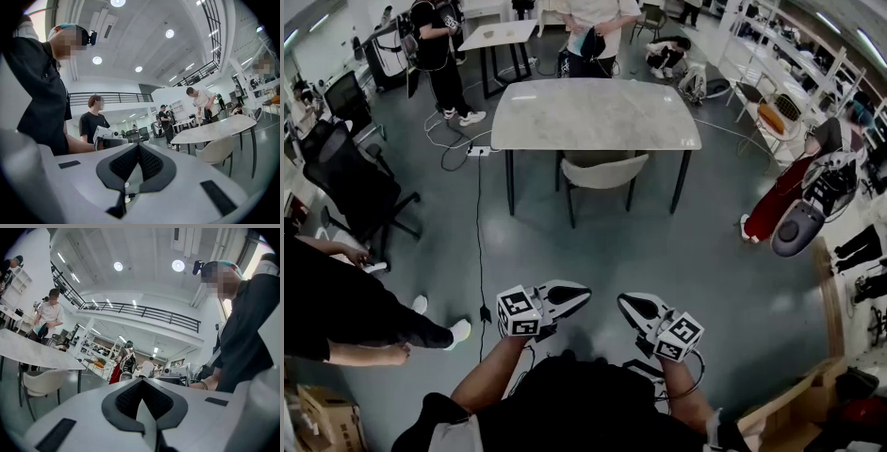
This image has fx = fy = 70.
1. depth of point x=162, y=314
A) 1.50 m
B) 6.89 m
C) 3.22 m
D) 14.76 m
C
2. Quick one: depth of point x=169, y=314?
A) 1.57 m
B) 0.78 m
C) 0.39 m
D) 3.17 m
D
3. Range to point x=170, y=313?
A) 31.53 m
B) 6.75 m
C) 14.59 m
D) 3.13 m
D
